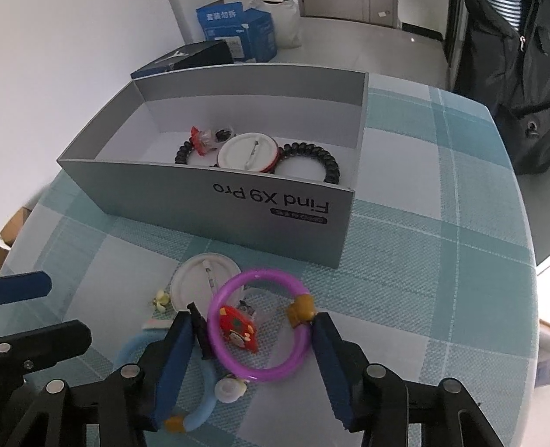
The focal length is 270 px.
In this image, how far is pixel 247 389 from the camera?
0.109 m

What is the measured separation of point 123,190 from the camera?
13.9 cm

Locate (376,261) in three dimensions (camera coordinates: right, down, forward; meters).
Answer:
(0.055, 0.020, 0.138)

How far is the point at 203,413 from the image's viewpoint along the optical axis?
0.100m

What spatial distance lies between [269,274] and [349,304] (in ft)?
0.142

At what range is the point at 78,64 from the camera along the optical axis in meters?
0.650

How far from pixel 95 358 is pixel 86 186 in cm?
11.5

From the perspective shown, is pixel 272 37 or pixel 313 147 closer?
pixel 313 147

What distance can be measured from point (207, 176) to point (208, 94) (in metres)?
0.113

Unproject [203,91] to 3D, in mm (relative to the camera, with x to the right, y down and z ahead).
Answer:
(-51, -100, 180)

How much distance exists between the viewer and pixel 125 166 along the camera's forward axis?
116 mm

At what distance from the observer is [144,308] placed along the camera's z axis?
0.139 m

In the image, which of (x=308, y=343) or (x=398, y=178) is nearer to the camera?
(x=308, y=343)

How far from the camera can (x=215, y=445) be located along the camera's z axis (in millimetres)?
93

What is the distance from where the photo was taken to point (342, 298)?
0.129 m

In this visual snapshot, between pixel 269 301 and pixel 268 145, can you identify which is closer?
pixel 269 301

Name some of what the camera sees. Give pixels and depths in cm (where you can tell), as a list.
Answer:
- blue ring [199, 408]
- purple ring [260, 330]
- white disc [203, 281]: 14.2 cm
- grey box [230, 203]: 11.6 cm

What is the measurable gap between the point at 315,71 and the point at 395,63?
1471 millimetres
